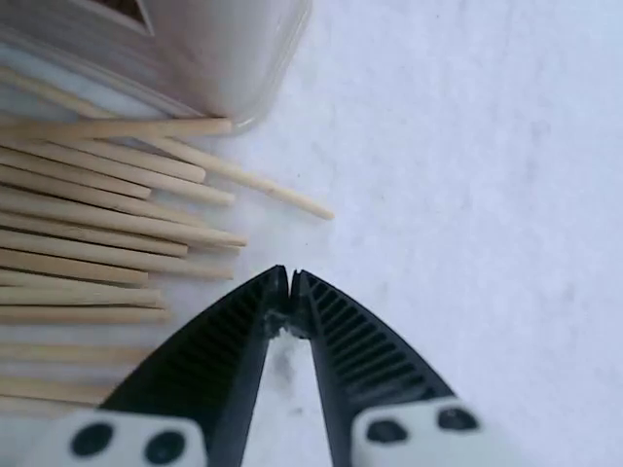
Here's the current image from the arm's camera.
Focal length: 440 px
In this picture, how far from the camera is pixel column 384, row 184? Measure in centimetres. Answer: 18.8
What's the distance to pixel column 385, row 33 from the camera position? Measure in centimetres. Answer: 19.8
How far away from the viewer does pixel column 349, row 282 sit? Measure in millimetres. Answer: 180
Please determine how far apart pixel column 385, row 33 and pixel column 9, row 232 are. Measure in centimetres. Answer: 17.0
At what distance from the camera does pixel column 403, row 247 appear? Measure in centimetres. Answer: 18.6
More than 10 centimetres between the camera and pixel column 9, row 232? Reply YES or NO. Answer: YES
